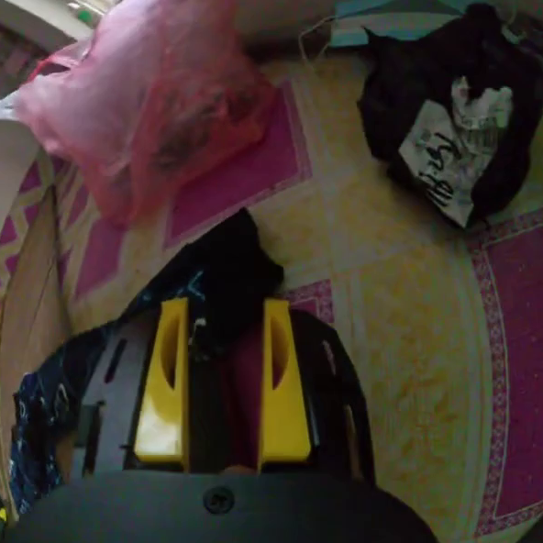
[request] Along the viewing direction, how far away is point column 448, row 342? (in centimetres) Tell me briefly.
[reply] Somewhere near 17.5 cm.
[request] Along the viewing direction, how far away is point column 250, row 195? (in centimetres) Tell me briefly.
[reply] Somewhere near 33.0 cm.
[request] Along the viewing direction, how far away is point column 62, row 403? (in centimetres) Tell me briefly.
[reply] Somewhere near 35.9 cm.
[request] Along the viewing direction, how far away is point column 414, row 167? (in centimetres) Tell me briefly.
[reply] Somewhere near 19.9 cm.
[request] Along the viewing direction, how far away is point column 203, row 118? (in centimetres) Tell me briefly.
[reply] Somewhere near 33.6 cm.
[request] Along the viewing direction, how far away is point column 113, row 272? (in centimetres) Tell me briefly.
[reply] Somewhere near 44.4 cm.
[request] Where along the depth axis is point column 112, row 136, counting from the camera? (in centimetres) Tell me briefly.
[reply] About 38.3 cm from the camera.
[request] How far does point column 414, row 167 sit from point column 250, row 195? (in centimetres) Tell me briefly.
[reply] Roughly 19.8 cm.
